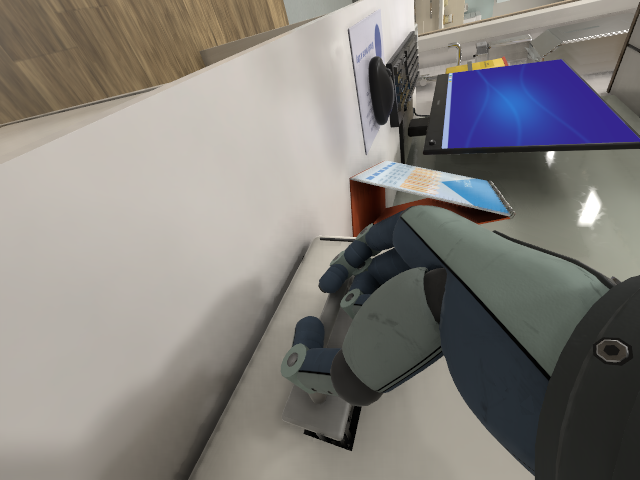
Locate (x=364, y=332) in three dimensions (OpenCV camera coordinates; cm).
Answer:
(1.3, 2.7, 8.3)

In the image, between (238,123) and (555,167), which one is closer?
(238,123)

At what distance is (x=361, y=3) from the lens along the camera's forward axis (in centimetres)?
42.5

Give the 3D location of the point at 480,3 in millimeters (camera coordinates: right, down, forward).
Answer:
(2549, -3757, 4503)

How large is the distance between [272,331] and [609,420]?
0.195 m

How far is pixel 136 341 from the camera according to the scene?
135 mm

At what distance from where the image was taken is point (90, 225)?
11.5 centimetres

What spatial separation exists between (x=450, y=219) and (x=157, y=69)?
4.424ft

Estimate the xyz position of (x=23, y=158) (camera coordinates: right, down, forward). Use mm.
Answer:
(-100, -28, 96)

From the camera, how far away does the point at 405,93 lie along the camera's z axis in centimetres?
69.8

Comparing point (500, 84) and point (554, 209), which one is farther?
point (500, 84)

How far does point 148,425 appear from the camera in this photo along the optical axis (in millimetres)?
143

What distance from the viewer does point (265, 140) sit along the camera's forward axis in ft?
0.727

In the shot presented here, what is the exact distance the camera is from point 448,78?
0.959 meters

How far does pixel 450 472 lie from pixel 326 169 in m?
0.284

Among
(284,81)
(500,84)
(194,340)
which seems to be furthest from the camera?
(500,84)

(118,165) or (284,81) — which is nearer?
(118,165)

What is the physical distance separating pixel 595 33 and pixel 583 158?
0.725 meters

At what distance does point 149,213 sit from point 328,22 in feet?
1.012

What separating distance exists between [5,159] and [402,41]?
0.908m

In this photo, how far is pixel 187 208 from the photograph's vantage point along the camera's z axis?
15.8 centimetres

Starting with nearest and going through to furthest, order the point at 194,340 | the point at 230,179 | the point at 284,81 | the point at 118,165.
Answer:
1. the point at 118,165
2. the point at 194,340
3. the point at 230,179
4. the point at 284,81

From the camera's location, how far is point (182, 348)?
160 mm
